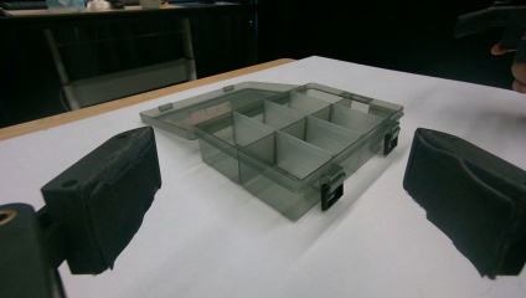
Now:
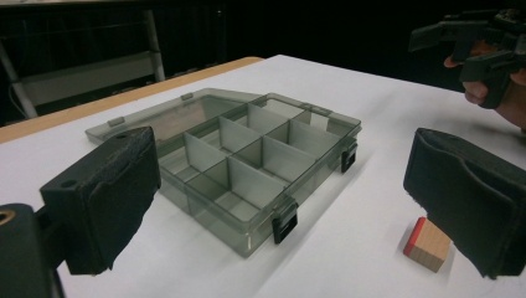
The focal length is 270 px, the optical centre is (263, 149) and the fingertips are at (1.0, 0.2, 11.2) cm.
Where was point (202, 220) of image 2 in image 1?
[252, 188]
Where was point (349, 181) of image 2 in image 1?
[391, 164]
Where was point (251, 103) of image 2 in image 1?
[293, 91]
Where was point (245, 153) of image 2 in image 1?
[290, 130]
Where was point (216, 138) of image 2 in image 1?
[260, 119]
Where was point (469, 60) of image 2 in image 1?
[520, 46]
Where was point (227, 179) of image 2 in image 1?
[274, 153]
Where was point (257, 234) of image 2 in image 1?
[305, 200]
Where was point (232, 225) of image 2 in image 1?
[286, 185]
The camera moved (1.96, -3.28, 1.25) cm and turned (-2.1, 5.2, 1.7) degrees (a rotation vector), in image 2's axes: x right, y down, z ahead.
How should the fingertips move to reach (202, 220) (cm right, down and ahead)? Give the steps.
Same point in image 1: (252, 188)
Lens distortion: small
With the camera's turn undone = (252, 188) rotated by (2.1, -5.2, -1.7) degrees = (228, 179)
Parallax in y = 179 - 220 = -41 px
Pixels from centre = 179 - 149 = 30 px
Depth = (focal length * move down - pixels from centre * move ahead) / parallax = (270 * (-3.28) - 30 * 1.25) / (-41) = (-885.6 - 37.5) / (-41) = -923.1 / (-41) = 22.5 cm
Right of the camera = (x - centre x) * depth / focal length = (202 - 263) * 22.5 / 270 = -5.1 cm
Down from the camera = (y - centre y) * depth / focal length = (220 - 149) * 22.5 / 270 = 5.9 cm
Offset = (right, down, depth) - fingertips = (-5.1, 5.9, 22.5) - (1.0, 0.2, 11.2) = (-6.1, 5.7, 11.3) cm
Would closing now pinch that exact spot? no
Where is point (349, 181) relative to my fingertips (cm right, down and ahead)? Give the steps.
Same point in image 1: (391, 164)
Lens distortion: small
With the camera's turn undone = (391, 164) rotated by (2.1, -5.2, -1.7) degrees = (362, 150)
Parallax in y = 150 - 181 = -31 px
Pixels from centre = 150 - 149 = 1 px
Depth = (focal length * move down - pixels from centre * move ahead) / parallax = (270 * (-3.28) - 1 * 1.25) / (-31) = (-885.6 - 1.25) / (-31) = -886.85 / (-31) = 28.6 cm
Right of the camera = (x - centre x) * depth / focal length = (349 - 263) * 28.6 / 270 = 9.1 cm
Down from the camera = (y - centre y) * depth / focal length = (181 - 149) * 28.6 / 270 = 3.4 cm
Offset = (right, down, depth) - fingertips = (9.1, 3.4, 28.6) - (1.0, 0.2, 11.2) = (8.1, 3.2, 17.4) cm
Would closing now pinch that exact spot? no
